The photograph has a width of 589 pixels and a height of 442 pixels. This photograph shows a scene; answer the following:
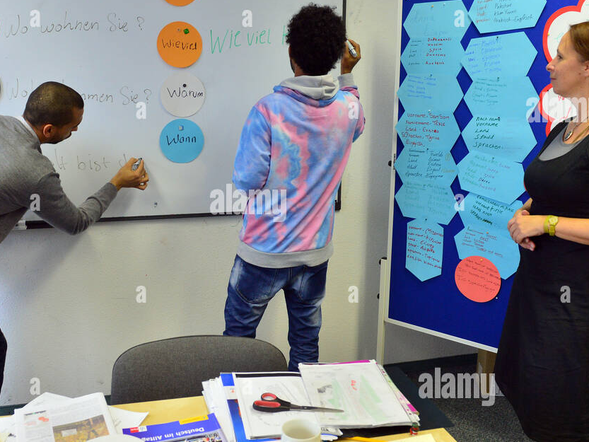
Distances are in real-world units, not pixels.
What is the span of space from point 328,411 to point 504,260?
1.37 meters

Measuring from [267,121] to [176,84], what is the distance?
804 mm

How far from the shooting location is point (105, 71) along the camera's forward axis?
2468 mm

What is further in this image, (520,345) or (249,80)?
(249,80)

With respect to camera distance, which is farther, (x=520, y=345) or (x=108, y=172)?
(x=108, y=172)

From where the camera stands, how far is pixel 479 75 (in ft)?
8.06

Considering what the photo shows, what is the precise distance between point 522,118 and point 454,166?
1.08 feet

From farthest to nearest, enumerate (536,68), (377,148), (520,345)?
(377,148)
(536,68)
(520,345)

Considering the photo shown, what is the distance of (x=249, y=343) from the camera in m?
1.68

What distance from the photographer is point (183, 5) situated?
8.29ft

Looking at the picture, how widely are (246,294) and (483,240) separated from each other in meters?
1.03

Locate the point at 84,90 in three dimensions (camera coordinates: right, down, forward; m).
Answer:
(-0.88, -0.54, 2.45)

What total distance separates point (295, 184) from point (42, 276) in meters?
1.28

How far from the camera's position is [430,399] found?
9.96 ft

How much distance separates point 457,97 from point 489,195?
43 cm

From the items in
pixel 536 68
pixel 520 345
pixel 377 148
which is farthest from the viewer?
pixel 377 148

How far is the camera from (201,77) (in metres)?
2.61

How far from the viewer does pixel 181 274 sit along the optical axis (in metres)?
2.76

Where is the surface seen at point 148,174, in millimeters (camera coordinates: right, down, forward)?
(-649, -207, 2604)

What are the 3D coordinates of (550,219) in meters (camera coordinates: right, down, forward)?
(0.70, 0.00, 1.71)

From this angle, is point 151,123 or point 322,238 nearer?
point 322,238

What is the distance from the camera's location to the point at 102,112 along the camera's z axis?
2.49m

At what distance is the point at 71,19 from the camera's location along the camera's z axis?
2391mm
